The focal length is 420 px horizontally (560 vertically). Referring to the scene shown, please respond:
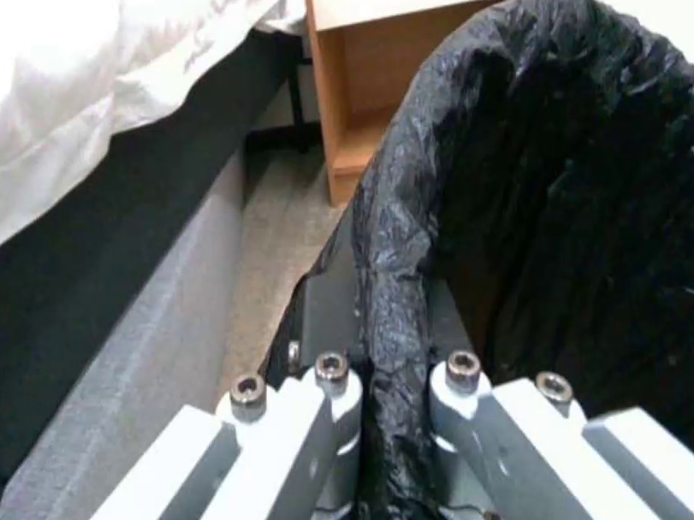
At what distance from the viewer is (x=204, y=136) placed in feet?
1.76

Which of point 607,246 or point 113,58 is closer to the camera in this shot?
point 607,246

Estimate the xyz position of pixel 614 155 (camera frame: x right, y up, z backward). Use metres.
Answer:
(0.112, 0.033, -0.178)

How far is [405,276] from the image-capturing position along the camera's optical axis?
0.336ft

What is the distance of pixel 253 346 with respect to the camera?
63.2 cm

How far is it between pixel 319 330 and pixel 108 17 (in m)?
0.27

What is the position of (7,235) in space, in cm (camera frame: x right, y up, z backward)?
(-20.1, 1.1, -23.7)

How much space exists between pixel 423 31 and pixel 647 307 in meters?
0.94

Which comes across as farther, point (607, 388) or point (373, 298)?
point (607, 388)

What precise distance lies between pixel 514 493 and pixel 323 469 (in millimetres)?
36

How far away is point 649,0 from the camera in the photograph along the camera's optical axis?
0.96 metres

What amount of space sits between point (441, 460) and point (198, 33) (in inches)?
17.36

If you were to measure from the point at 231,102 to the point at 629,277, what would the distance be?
1.822 feet

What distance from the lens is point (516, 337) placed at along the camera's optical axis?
0.701 ft

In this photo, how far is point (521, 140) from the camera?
0.542 ft

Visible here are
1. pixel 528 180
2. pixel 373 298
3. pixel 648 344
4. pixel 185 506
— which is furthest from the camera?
pixel 648 344

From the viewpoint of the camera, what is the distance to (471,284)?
194 mm

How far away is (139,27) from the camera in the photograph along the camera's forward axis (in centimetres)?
31.4

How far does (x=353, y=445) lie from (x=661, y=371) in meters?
0.18

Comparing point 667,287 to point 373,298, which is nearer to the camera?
point 373,298

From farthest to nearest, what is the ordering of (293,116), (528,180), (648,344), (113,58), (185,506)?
(293,116), (113,58), (648,344), (528,180), (185,506)

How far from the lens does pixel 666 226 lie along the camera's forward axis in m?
0.19

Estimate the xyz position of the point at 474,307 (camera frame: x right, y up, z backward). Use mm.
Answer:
(61, -17, -202)
